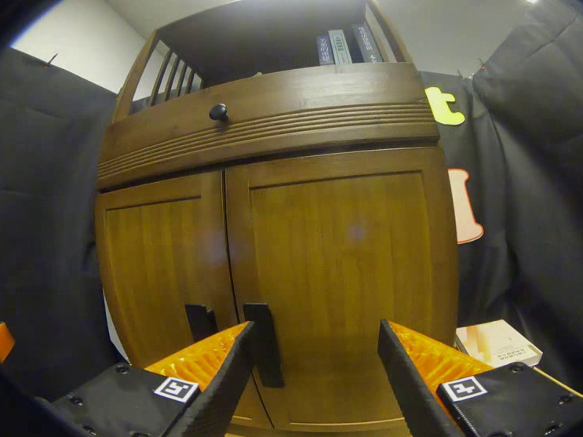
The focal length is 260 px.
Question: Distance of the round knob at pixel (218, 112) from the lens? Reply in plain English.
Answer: The round knob at pixel (218, 112) appears at a camera distance of 30.9 cm.

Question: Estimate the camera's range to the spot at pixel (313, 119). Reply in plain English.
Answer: The camera sees the spot at pixel (313, 119) at a depth of 29.9 cm.

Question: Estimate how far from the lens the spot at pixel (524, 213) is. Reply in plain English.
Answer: In this image, the depth of the spot at pixel (524, 213) is roughly 63.3 cm.

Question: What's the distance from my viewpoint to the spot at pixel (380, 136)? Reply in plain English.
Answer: The spot at pixel (380, 136) appears at a camera distance of 27.8 cm.

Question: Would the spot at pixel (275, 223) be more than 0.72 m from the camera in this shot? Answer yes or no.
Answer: no

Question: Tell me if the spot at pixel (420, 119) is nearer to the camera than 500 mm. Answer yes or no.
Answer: yes

